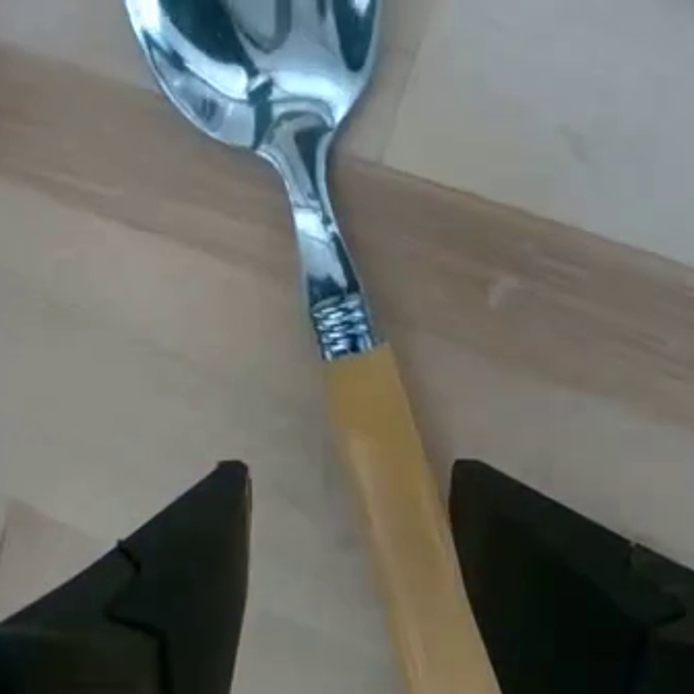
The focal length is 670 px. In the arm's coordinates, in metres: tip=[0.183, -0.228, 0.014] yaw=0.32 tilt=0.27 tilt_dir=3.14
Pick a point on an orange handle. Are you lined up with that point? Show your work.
Orange handle: pixel (383, 424)
Spot straight below the gripper: (373, 451)
Gap right in the picture ≈ 0.002 m
Gap up in the picture ≈ 0.005 m
Picture right, in the arm's axes = (cos(yaw), sin(yaw)) = (cos(0.32), sin(0.32)) = (0.949, 0.315)
Picture up, in the arm's axes = (-sin(yaw), cos(yaw)) = (-0.315, 0.949)
Move = gap right × picture right + gap up × picture up = 0.002 × (0.949, 0.315) + 0.005 × (-0.315, 0.949) = (0.000, 0.005) m
New position = tip + move = (0.183, -0.228) + (0.000, 0.005) = (0.183, -0.223) m
Length of the move = √(0.000² + 0.005²) = 0.005 m
Lined up (within 0.02 m)? 0.005 < 0.02, so yes
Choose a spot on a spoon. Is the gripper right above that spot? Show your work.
Spoon: pixel (259, 62)
Spot straight below the gripper: (373, 451)
Gap right in the picture ≈ -0.024 m
Gap up in the picture ≈ 0.070 m
Picture right, in the arm's axes = (cos(yaw), sin(yaw)) = (cos(0.32), sin(0.32)) = (0.949, 0.315)
Picture up, in the arm's axes = (-sin(yaw), cos(yaw)) = (-0.315, 0.949)
Move = gap right × picture right + gap up × picture up = -0.024 × (0.949, 0.315) + 0.070 × (-0.315, 0.949) = (-0.045, 0.059) m
New position = tip + move = (0.183, -0.228) + (-0.045, 0.059) = (0.138, -0.169) m
Length of the move = √((-0.045)² + 0.059²) = 0.074 m
Lined up (within 0.02 m)? 0.074 ≥ 0.02, so no
